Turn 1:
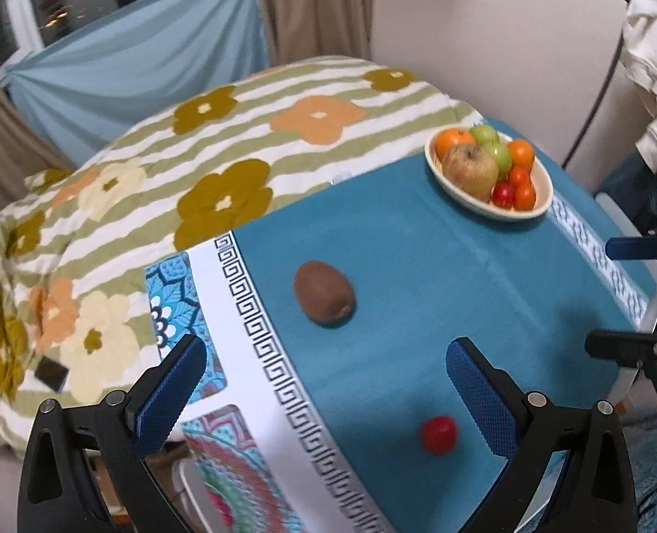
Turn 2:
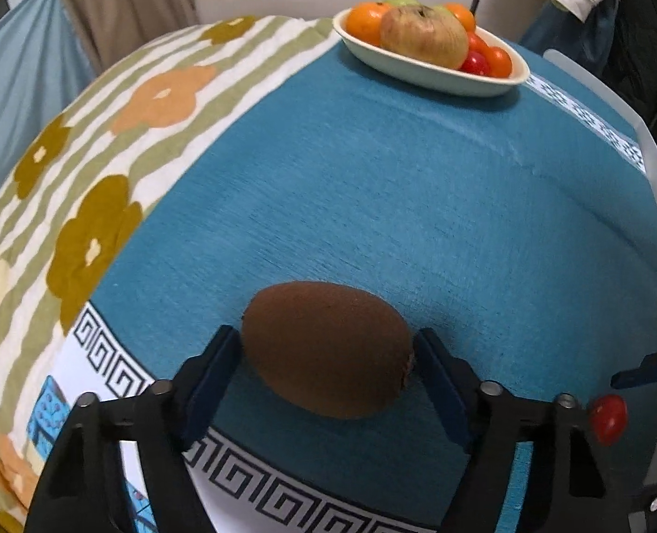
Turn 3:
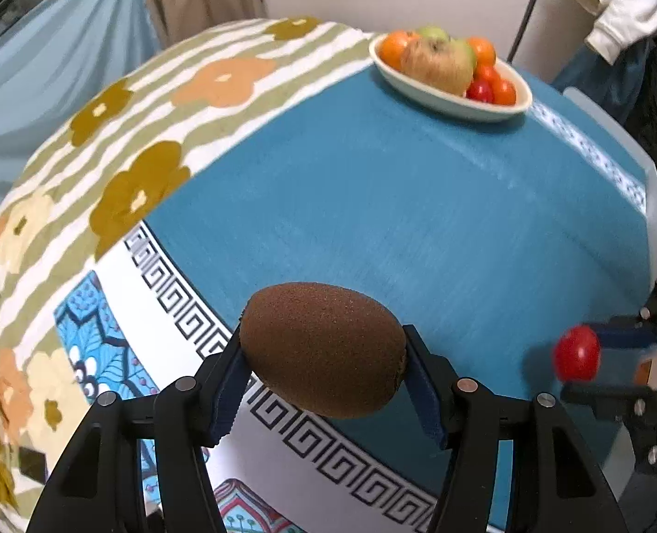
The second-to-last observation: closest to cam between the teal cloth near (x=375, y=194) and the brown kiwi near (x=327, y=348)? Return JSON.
{"answer": "brown kiwi"}
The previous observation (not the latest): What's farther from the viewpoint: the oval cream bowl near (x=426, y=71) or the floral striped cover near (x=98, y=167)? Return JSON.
{"answer": "floral striped cover"}
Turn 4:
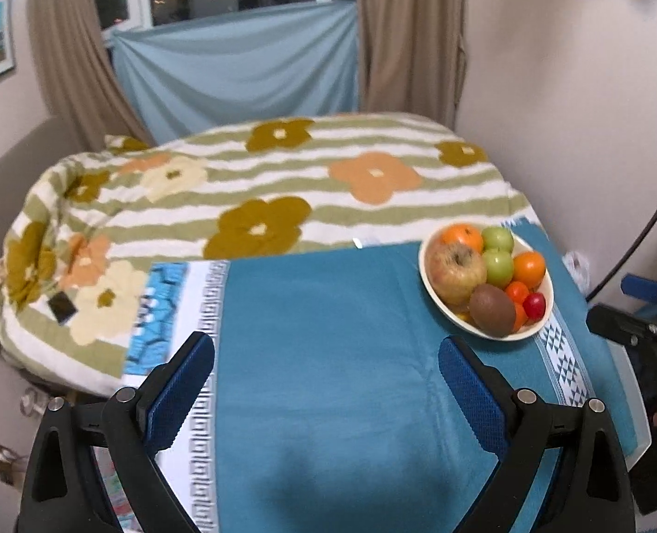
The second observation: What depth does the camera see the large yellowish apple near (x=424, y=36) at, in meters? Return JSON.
{"answer_m": 0.144}
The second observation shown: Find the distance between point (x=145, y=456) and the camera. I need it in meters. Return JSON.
{"answer_m": 0.045}
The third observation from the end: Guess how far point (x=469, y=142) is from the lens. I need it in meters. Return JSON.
{"answer_m": 0.172}
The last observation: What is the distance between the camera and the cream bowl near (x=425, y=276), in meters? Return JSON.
{"answer_m": 0.324}
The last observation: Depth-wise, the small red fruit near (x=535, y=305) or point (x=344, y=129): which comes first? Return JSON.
{"answer": "small red fruit near (x=535, y=305)"}
